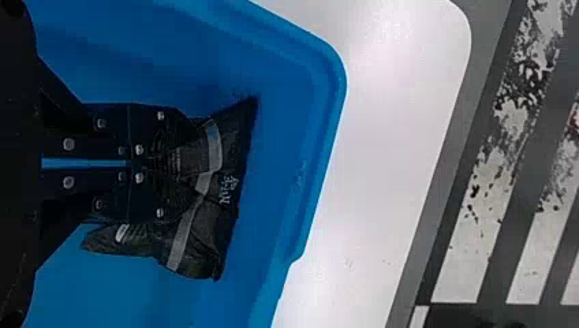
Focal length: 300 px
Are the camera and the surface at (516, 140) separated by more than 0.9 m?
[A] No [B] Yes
B

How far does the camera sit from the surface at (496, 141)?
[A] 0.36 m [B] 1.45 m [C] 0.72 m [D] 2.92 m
B

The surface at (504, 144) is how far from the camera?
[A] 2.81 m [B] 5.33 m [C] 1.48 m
C

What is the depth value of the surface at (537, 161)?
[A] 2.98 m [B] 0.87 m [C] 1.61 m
C

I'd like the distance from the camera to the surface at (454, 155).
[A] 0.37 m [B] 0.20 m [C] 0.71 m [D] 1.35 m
D

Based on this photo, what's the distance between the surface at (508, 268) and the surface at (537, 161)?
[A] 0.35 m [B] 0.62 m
B

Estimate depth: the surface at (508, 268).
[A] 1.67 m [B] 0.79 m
A

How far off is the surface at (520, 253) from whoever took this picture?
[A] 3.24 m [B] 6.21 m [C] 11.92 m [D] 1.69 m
D

